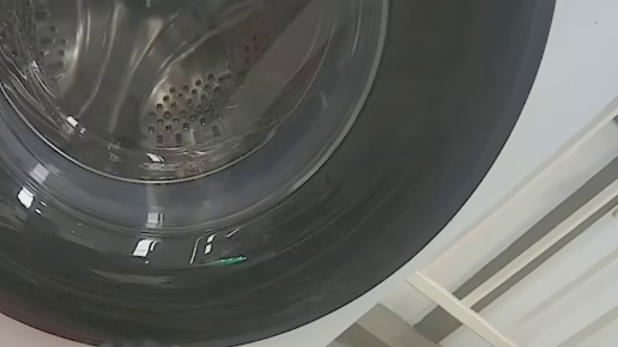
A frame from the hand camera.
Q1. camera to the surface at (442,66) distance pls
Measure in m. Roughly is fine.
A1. 0.46 meters from the camera.

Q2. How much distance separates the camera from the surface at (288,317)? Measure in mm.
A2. 498 millimeters or so.

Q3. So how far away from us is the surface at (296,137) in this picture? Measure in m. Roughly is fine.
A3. Roughly 0.49 meters from the viewpoint.

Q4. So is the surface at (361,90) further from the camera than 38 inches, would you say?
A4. No.

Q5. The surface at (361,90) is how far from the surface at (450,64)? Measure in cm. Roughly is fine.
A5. My estimate is 6 centimeters.

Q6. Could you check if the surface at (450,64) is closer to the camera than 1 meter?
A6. Yes.

